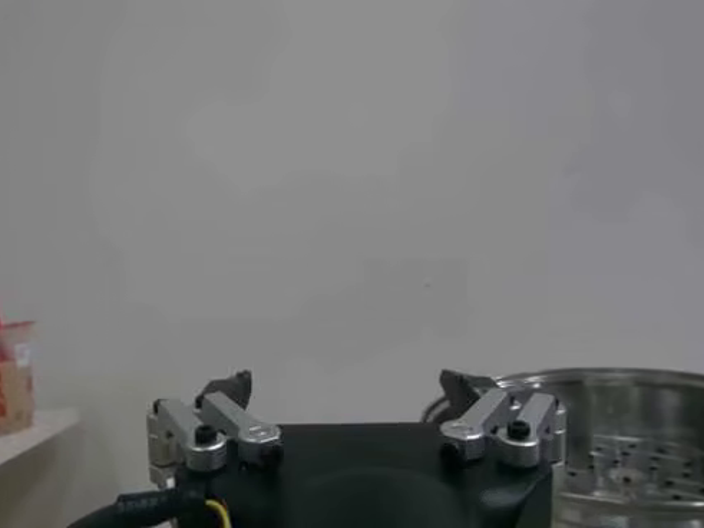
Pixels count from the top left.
Where along the depth axis is the surface at <23, 337>, counting from the camera? A rough figure will do.
Answer: About 23 inches.
Where along the depth axis is the surface at <288, 211>, counting from the camera? A rough figure will do.
Answer: About 27 inches.
How far off is the surface at <66, 234> from whoever took this picture? A rough figure will do.
Answer: About 27 inches.
